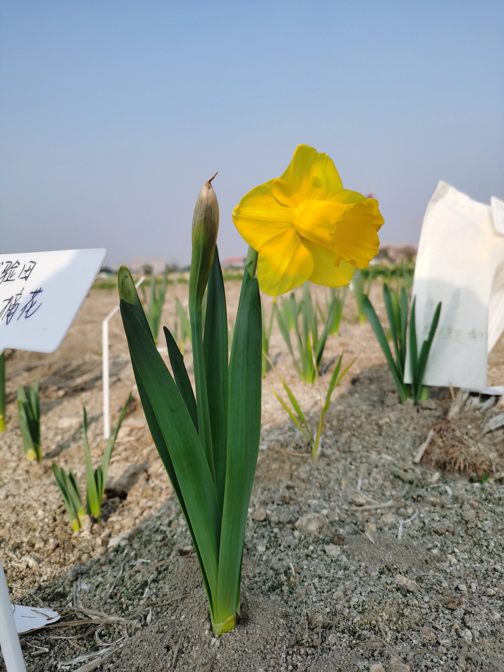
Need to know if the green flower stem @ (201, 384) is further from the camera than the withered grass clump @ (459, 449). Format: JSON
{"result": false}

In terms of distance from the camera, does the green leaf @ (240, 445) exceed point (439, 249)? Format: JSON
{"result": false}

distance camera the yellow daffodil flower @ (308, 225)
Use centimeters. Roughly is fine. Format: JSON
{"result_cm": 34}

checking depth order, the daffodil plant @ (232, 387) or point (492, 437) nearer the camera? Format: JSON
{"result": "daffodil plant @ (232, 387)"}

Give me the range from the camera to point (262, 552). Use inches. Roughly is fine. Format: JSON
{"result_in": 20}

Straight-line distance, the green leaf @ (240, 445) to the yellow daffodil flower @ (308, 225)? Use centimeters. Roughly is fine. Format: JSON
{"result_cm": 13}

